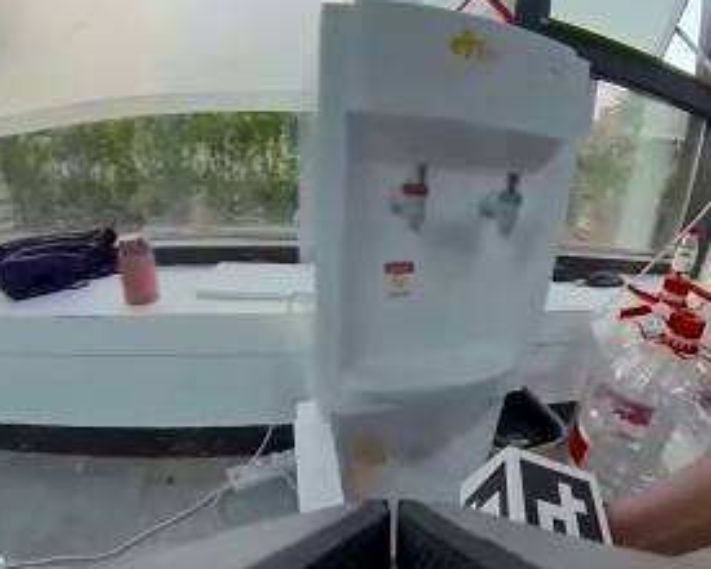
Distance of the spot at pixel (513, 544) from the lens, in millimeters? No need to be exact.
74
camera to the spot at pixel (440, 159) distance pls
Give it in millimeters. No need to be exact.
371
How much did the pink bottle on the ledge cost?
Can't tell from the photo.
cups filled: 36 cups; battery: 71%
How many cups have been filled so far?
36 cups
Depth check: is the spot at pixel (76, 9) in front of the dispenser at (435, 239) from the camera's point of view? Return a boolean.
False
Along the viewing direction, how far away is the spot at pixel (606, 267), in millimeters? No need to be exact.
1162
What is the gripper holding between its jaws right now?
Nothing that can be seen.
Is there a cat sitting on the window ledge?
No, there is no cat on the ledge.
